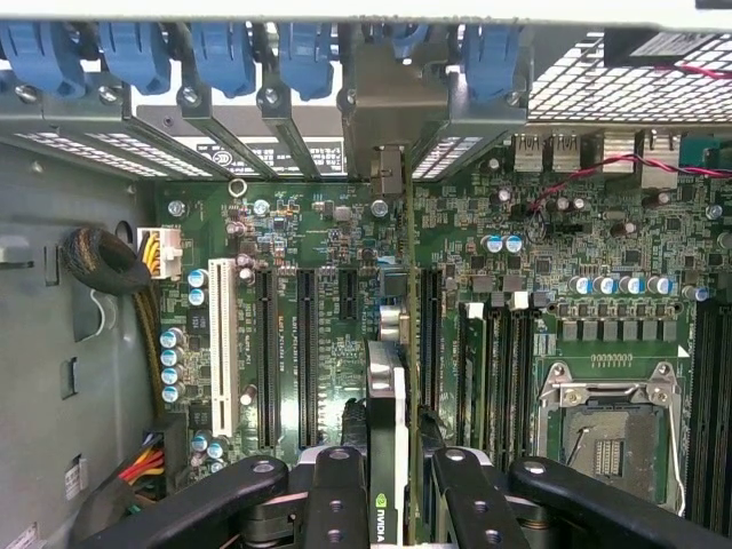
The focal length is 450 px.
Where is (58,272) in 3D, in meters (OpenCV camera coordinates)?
(-0.111, -0.003, 0.161)

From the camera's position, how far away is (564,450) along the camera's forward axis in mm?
233

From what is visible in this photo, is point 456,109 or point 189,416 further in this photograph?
point 189,416

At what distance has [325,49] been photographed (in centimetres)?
10.1

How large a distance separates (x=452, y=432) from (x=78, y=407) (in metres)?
0.169

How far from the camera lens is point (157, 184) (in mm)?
220

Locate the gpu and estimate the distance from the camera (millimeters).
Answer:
(388, 399), 133 millimeters

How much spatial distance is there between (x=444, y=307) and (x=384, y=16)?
0.168 meters

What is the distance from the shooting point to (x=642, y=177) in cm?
19.6

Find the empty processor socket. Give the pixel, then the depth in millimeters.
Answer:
(606, 423), 232 millimeters

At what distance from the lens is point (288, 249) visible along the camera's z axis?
0.224 meters

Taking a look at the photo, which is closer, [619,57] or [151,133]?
[619,57]

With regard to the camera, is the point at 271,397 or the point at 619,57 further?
the point at 271,397

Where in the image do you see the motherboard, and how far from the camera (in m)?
[308, 228], 0.224 m

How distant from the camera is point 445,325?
8.98 inches

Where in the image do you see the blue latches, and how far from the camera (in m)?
(216,53), 0.098 m

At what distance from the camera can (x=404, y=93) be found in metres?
0.113

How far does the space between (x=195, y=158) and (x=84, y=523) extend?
14.3 centimetres

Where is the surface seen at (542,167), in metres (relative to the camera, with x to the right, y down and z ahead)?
(0.083, -0.052, 0.208)

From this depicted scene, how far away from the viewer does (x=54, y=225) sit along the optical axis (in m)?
0.158

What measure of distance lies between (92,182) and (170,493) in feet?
0.472
